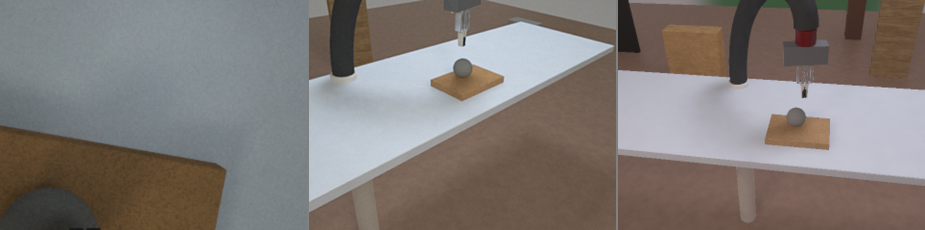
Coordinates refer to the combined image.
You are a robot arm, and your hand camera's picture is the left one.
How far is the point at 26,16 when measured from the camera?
25.6 centimetres

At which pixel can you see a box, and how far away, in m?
(112, 180), 0.253 m

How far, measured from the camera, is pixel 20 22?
0.26m

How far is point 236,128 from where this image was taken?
0.29 m

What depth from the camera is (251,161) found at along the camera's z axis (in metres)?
0.29
